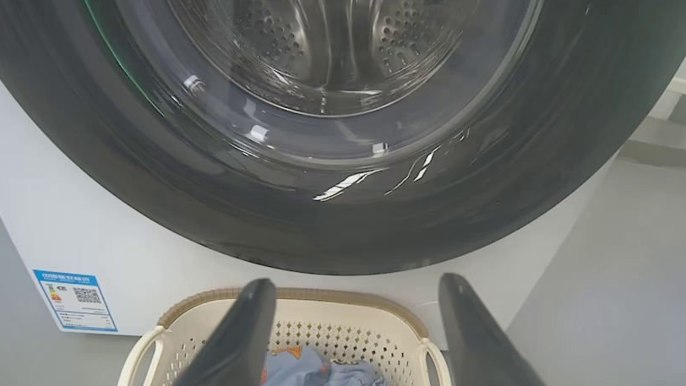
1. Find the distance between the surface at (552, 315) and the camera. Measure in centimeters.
Looks like 67 centimeters.
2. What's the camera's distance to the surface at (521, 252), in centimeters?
The depth is 45 centimeters.
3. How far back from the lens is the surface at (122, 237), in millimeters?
The camera is 432 millimeters from the surface at (122, 237).
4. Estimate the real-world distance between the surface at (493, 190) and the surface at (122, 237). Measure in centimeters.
About 36 centimeters apart.
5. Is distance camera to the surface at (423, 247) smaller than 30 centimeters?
No
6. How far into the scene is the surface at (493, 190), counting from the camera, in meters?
That's 0.35 meters.
